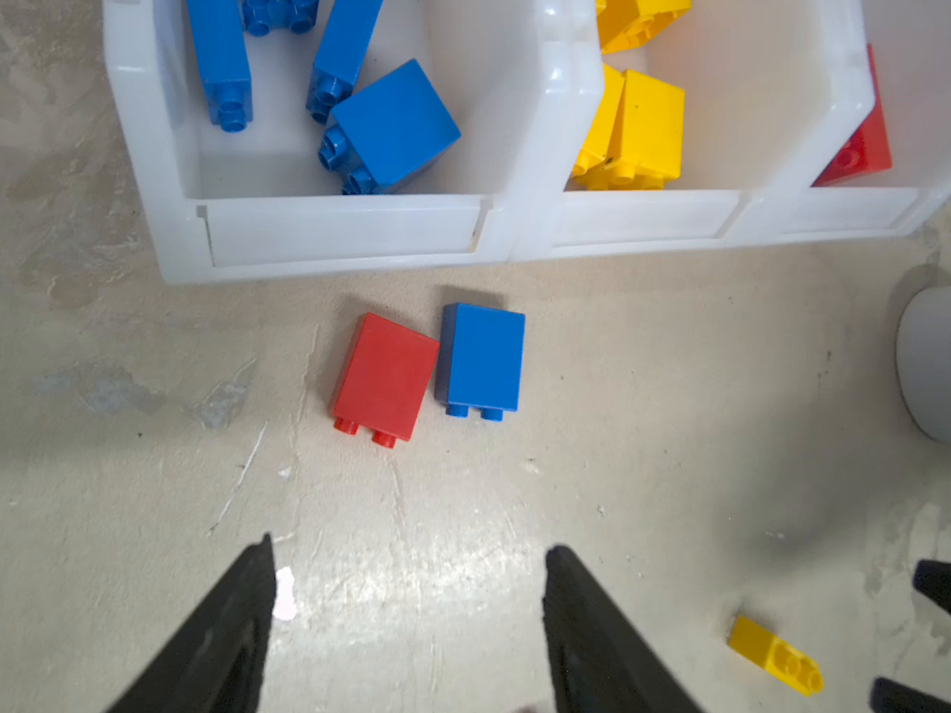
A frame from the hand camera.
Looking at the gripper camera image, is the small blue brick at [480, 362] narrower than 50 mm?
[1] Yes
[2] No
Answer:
[1]
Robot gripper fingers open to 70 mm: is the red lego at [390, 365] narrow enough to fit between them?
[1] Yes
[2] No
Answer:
[1]
